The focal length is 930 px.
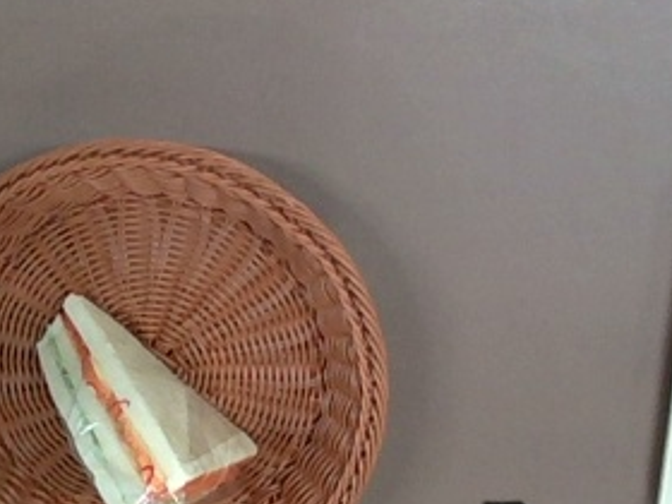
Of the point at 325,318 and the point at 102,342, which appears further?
the point at 325,318

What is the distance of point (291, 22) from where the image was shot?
55.8 centimetres

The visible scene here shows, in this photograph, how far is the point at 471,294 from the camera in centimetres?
59.6

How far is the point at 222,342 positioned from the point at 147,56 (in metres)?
0.180

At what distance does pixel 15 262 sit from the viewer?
570 millimetres

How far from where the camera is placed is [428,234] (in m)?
0.587

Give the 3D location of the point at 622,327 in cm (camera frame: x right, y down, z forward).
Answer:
(18.4, 4.8, 60.2)

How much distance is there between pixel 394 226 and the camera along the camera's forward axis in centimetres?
58.6

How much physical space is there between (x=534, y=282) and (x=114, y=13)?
0.310 metres

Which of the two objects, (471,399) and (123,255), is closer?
(123,255)

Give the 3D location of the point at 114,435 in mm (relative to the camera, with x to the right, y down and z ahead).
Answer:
(-120, 99, 507)

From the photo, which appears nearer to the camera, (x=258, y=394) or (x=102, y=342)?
(x=102, y=342)

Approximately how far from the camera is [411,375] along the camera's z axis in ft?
1.991

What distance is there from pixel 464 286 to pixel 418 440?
0.107 meters

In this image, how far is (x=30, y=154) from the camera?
573mm

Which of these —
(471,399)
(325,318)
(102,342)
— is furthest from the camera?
(471,399)

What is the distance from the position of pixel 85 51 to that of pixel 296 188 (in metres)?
0.153

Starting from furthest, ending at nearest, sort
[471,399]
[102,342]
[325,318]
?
[471,399] → [325,318] → [102,342]

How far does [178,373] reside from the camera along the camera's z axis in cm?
58.1

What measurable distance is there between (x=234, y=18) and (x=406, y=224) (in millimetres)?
166

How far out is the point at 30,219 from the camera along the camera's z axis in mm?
554

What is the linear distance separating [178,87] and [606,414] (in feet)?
1.133

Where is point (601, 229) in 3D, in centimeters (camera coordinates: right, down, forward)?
(16.7, -1.5, 58.8)
